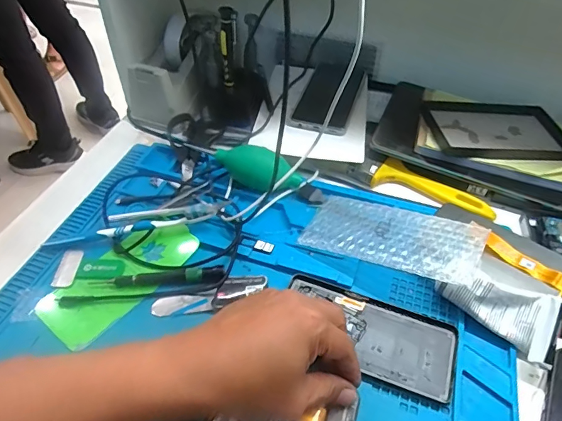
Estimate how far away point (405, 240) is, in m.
0.440
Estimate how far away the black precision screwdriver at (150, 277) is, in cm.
43.0
